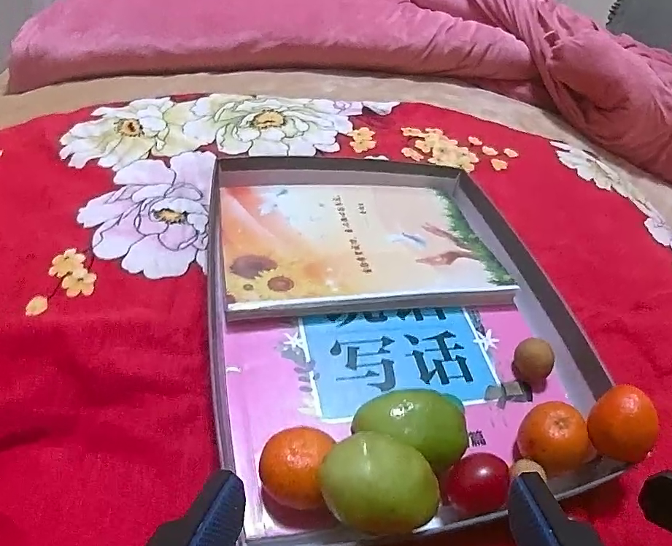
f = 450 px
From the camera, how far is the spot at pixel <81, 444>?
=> About 0.200 m.
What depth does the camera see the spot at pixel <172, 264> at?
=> Depth: 0.294 m.
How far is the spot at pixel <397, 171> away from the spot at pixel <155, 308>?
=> Approximately 0.242 m.
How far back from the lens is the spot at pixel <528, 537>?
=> 0.085 m.
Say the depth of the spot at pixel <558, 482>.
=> 0.199 m, roughly.
